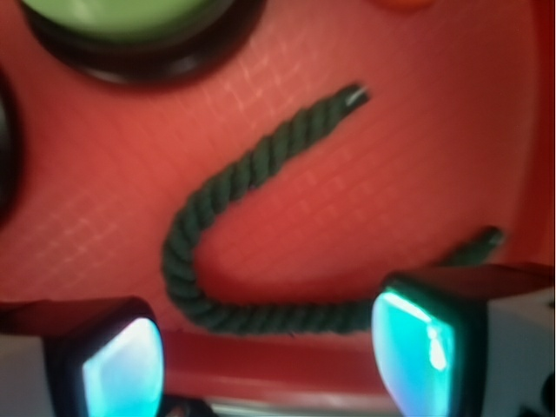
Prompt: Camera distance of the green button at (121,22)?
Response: ~7.3 centimeters.

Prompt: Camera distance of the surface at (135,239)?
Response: ~10.8 centimeters.

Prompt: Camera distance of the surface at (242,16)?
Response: ~8.9 centimeters.

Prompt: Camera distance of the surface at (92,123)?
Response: ~10.0 centimeters.

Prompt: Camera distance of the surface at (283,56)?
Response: ~10.3 centimeters.

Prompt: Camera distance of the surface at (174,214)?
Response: ~10.8 centimeters.

